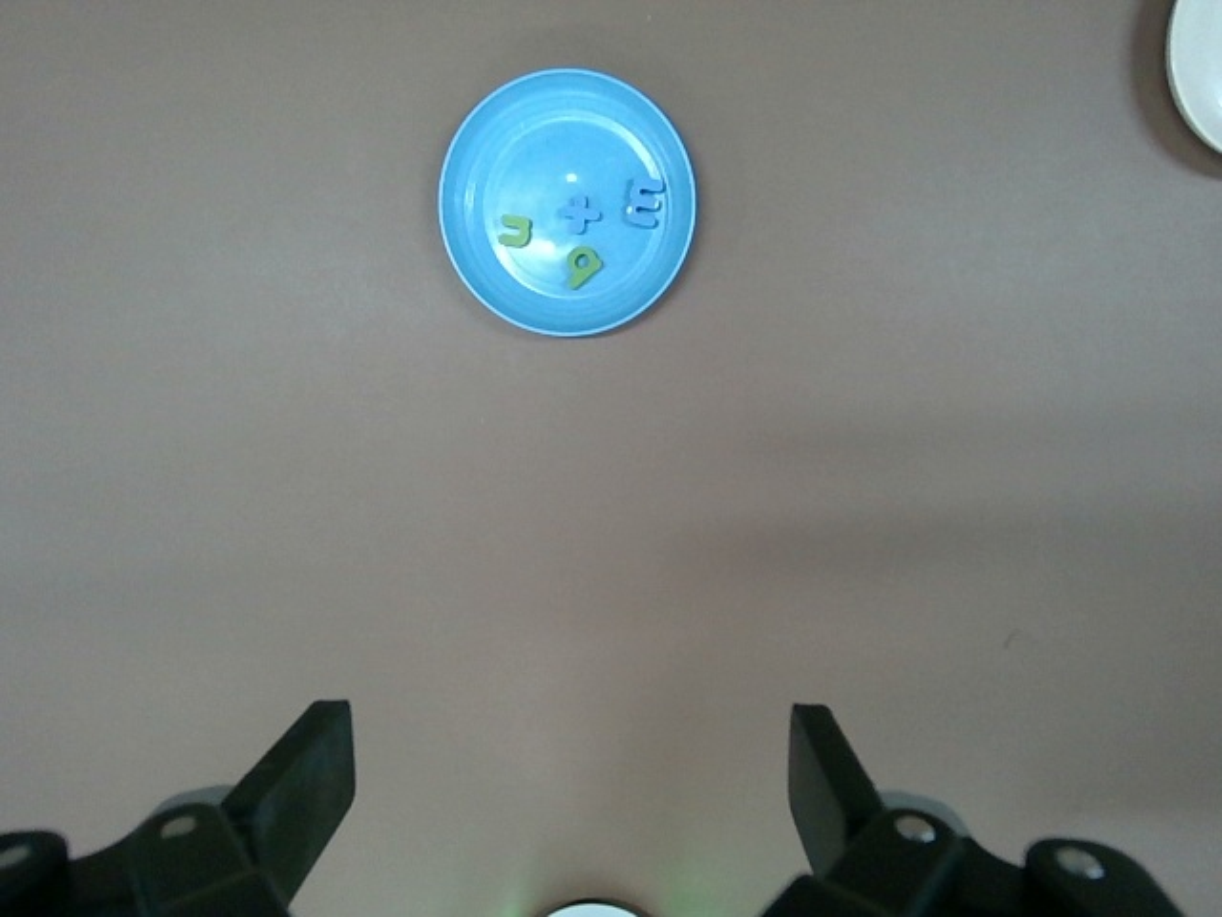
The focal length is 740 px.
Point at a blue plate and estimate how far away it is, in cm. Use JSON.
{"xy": [566, 199], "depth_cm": 58.7}
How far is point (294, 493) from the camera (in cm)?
63.5
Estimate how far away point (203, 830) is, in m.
0.103
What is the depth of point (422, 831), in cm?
68.7
